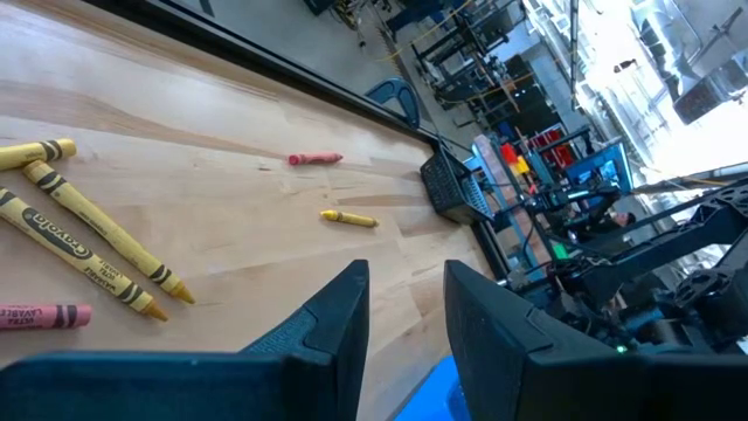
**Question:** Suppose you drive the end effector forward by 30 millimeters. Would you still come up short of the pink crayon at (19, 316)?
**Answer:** No

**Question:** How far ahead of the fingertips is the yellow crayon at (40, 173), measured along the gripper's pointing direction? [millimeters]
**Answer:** 63 millimeters

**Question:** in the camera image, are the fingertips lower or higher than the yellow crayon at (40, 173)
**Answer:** Lower

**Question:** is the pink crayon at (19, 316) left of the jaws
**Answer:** Yes

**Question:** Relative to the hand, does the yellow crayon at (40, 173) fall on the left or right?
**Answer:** Left

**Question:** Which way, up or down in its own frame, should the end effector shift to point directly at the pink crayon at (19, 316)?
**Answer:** Down

